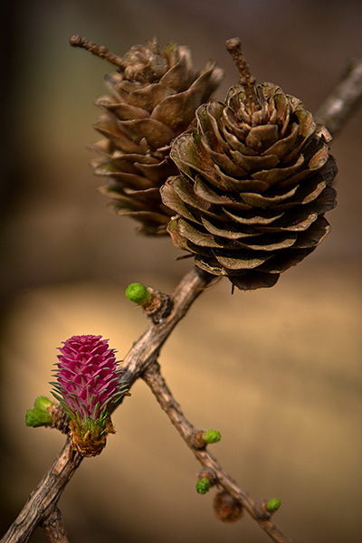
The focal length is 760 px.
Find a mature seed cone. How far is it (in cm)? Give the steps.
Pixel: (252, 184)
Edges: (239, 42), (241, 289)
Span in pixels = √((241 − 239)² + (289 − 42)²) = 247 px
Actual span ≈ 3.4 cm
Depth = focal length × actual span ÷ span in pixels = 760 × 3.4 ÷ 247 = 10.5 cm
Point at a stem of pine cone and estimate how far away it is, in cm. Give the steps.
Pixel: (243, 73)
Edges: (232, 38), (256, 110)
Span in pixels = √((256 − 232)² + (110 − 38)²) = 76 px
Actual span ≈ 1.0 cm
Depth = focal length × actual span ÷ span in pixels = 760 × 1.0 ÷ 76 = 10.0 cm
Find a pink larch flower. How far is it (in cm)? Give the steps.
Pixel: (88, 390)
Edges: (84, 336), (91, 455)
Span in pixels = √((91 − 84)² + (455 − 336)²) = 119 px
Actual span ≈ 1.6 cm
Depth = focal length × actual span ÷ span in pixels = 760 × 1.6 ÷ 119 = 10.2 cm
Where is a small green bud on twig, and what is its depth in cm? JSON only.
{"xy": [150, 301], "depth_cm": 11.5}
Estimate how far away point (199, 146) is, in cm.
10.5
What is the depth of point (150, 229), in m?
0.12
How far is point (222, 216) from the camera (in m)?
0.10
